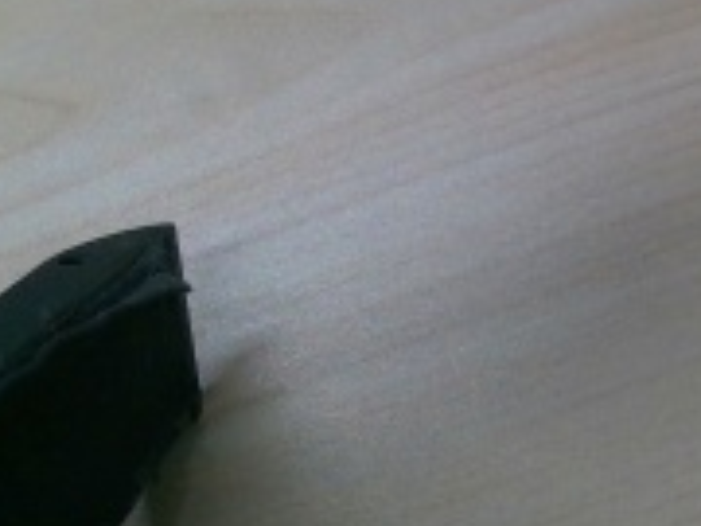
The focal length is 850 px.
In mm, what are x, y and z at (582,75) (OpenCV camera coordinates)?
(33, -27, 116)

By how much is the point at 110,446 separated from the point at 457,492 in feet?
0.13

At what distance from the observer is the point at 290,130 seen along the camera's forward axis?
0.12 meters

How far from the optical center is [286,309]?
11.0 centimetres

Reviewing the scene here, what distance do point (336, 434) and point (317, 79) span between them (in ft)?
0.17

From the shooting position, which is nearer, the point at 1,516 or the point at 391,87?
the point at 1,516

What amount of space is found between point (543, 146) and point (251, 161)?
4.0 centimetres

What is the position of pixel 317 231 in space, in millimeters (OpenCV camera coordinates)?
(-4, -4, 113)

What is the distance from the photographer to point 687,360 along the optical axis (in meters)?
0.10

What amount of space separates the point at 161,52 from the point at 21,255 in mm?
35

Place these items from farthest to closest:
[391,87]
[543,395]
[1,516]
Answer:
[391,87]
[543,395]
[1,516]

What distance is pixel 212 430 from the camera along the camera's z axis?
0.10m

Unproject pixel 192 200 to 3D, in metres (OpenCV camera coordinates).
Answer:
(-0.020, -0.008, 0.119)

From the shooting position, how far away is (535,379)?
3.94 inches

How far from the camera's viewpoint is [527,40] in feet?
0.39

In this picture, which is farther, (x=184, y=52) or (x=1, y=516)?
(x=184, y=52)

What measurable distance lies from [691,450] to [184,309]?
0.189 feet

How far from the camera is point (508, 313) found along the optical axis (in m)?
0.10

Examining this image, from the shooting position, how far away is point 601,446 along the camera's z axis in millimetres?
95

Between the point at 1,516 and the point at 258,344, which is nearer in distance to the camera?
the point at 1,516

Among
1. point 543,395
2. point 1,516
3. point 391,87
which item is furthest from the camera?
point 391,87

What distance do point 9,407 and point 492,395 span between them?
0.05m

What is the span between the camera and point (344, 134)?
0.12m
